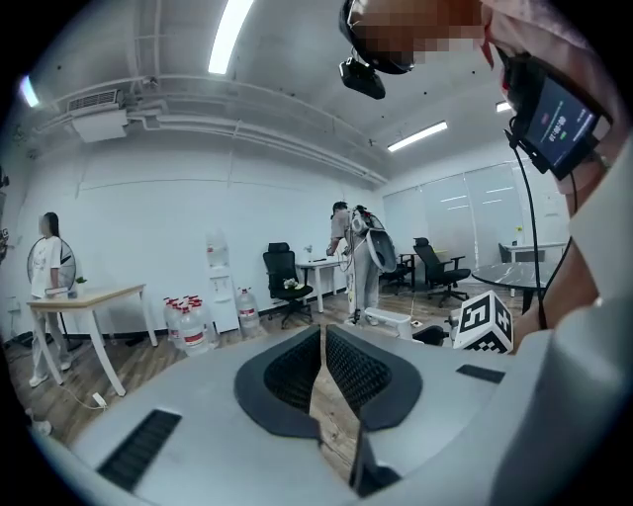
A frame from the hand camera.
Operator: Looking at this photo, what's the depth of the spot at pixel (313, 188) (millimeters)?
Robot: 2923 millimeters
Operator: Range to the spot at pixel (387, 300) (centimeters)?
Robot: 232.5 centimeters
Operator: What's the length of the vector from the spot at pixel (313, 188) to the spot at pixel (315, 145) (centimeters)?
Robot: 84.2 centimeters
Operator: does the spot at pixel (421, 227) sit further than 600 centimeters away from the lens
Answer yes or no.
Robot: No
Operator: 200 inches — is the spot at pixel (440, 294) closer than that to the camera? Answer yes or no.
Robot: Yes
